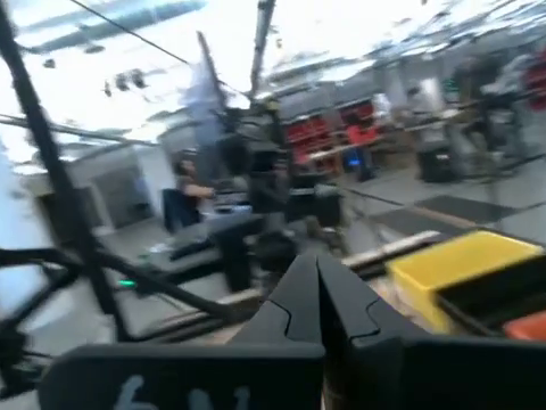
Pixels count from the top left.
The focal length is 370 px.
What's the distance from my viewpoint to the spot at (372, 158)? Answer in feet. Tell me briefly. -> It's 15.2 ft away.
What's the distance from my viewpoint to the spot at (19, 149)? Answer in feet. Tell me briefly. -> It's 11.6 ft away.
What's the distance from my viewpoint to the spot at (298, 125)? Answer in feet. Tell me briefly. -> It's 14.7 ft away.
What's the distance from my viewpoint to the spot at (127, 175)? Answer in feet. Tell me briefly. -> It's 13.6 ft away.
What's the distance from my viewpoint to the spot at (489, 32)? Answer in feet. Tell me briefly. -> It's 14.1 ft away.
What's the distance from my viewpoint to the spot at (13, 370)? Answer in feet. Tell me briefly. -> It's 2.6 ft away.
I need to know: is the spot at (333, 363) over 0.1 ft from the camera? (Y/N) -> Y
